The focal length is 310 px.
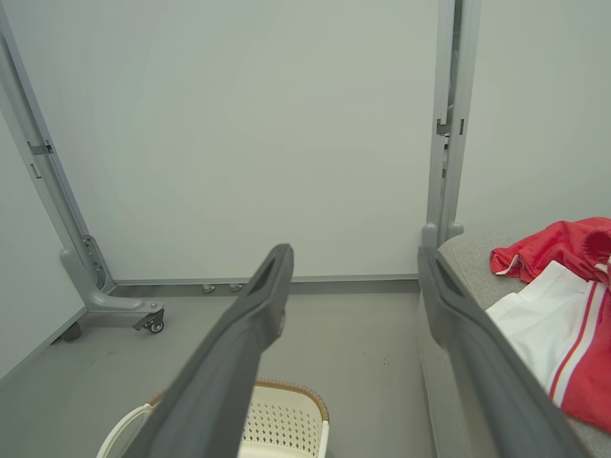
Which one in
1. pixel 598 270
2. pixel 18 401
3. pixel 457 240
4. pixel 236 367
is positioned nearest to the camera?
pixel 236 367

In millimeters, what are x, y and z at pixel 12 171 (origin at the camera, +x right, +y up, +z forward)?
(-632, 125, 726)

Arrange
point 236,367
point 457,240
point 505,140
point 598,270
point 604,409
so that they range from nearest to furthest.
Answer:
point 236,367
point 604,409
point 598,270
point 457,240
point 505,140

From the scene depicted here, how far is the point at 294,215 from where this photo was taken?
838 mm

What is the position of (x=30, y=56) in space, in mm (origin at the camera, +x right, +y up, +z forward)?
(-638, 403, 768)

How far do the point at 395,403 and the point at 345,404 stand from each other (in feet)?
0.328

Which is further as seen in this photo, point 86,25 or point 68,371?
point 68,371

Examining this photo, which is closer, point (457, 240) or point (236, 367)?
point (236, 367)

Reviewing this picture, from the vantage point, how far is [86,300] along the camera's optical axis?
0.890 meters

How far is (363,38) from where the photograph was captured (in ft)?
2.117

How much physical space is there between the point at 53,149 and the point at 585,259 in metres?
1.118

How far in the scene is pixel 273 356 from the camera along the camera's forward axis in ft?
2.487

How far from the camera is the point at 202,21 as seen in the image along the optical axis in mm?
683

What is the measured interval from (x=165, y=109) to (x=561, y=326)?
2.801ft

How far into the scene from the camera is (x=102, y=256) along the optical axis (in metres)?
0.990

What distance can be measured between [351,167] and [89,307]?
0.790 metres

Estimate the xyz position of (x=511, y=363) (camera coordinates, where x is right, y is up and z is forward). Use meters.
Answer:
(0.043, -0.029, 0.061)

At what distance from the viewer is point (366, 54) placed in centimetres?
65.6

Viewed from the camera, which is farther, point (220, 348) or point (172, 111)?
point (172, 111)

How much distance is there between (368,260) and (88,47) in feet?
2.755

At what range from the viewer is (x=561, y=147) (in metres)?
0.656

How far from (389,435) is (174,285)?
0.827 m

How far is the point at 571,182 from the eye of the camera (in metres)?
0.682
